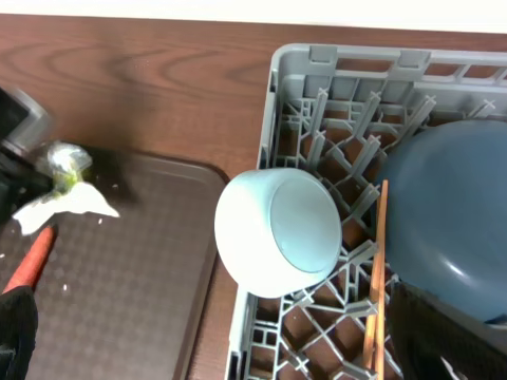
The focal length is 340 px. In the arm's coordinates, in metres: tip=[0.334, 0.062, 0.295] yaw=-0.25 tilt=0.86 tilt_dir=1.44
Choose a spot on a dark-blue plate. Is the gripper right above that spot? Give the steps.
Dark-blue plate: at (481, 206)
Going straight down, the gripper lands at: (249, 332)
Error right in the image ≈ 0.203 m
Error up in the image ≈ 0.101 m
Image right, in the arm's axes = (cos(yaw), sin(yaw)) = (cos(-0.25), sin(-0.25)) = (0.969, -0.247)
Image up, in the arm's axes = (-sin(yaw), cos(yaw)) = (0.247, 0.969)
Move = error right · image right + error up · image up = 0.203 · (0.969, -0.247) + 0.101 · (0.247, 0.969) = (0.222, 0.048) m
New position = tip + move = (0.334, 0.062) + (0.222, 0.048) = (0.556, 0.110) m
Distance to move = √(0.222² + 0.048²) = 0.227 m
Lined up (within 0.02 m)? 0.227 ≥ 0.02, so no
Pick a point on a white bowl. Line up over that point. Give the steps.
White bowl: at (280, 228)
Going straight down, the gripper lands at: (249, 332)
Error right in the image ≈ 0.029 m
Error up in the image ≈ 0.075 m
Image right, in the arm's axes = (cos(yaw), sin(yaw)) = (cos(-0.25), sin(-0.25)) = (0.969, -0.247)
Image up, in the arm's axes = (-sin(yaw), cos(yaw)) = (0.247, 0.969)
Move = error right · image right + error up · image up = 0.029 · (0.969, -0.247) + 0.075 · (0.247, 0.969) = (0.047, 0.066) m
New position = tip + move = (0.334, 0.062) + (0.047, 0.066) = (0.381, 0.128) m
Distance to move = √(0.047² + 0.066²) = 0.081 m
Lined up to begin with (within 0.02 m)? 0.081 ≥ 0.02, so no
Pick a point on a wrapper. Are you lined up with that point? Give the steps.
Wrapper: at (69, 159)
Going straight down, the gripper lands at: (249, 332)
Error right in the image ≈ -0.221 m
Error up in the image ≈ 0.199 m
Image right, in the arm's axes = (cos(yaw), sin(yaw)) = (cos(-0.25), sin(-0.25)) = (0.969, -0.247)
Image up, in the arm's axes = (-sin(yaw), cos(yaw)) = (0.247, 0.969)
Move = error right · image right + error up · image up = -0.221 · (0.969, -0.247) + 0.199 · (0.247, 0.969) = (-0.165, 0.247) m
New position = tip + move = (0.334, 0.062) + (-0.165, 0.247) = (0.169, 0.309) m
Distance to move = √((-0.165)² + 0.247²) = 0.297 m
Lined up (within 0.02 m)? 0.297 ≥ 0.02, so no
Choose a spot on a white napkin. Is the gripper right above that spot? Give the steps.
White napkin: at (64, 207)
Going straight down, the gripper lands at: (249, 332)
Error right in the image ≈ -0.230 m
Error up in the image ≈ 0.147 m
Image right, in the arm's axes = (cos(yaw), sin(yaw)) = (cos(-0.25), sin(-0.25)) = (0.969, -0.247)
Image up, in the arm's axes = (-sin(yaw), cos(yaw)) = (0.247, 0.969)
Move = error right · image right + error up · image up = -0.230 · (0.969, -0.247) + 0.147 · (0.247, 0.969) = (-0.187, 0.199) m
New position = tip + move = (0.334, 0.062) + (-0.187, 0.199) = (0.147, 0.261) m
Distance to move = √((-0.187)² + 0.199²) = 0.273 m
Lined up (within 0.02 m)? 0.273 ≥ 0.02, so no
